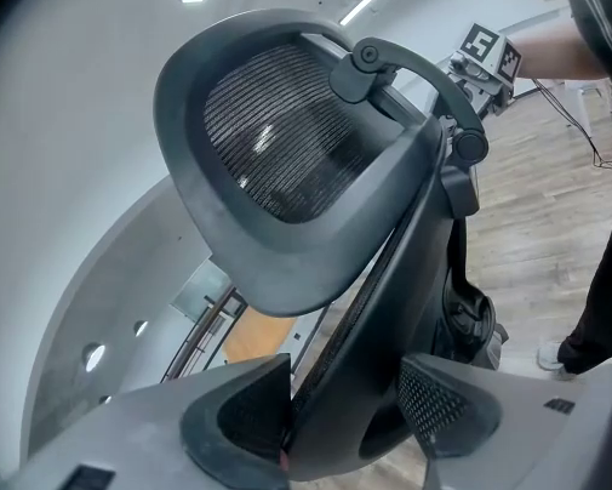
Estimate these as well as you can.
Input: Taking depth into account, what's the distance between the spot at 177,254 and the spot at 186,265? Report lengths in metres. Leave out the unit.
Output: 0.78
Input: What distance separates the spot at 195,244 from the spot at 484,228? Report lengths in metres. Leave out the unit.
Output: 7.01
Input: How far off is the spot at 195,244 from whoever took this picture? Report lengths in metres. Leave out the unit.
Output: 5.87
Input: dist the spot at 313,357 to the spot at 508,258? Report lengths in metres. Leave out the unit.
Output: 1.85
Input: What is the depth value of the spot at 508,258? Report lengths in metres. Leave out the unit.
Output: 0.75
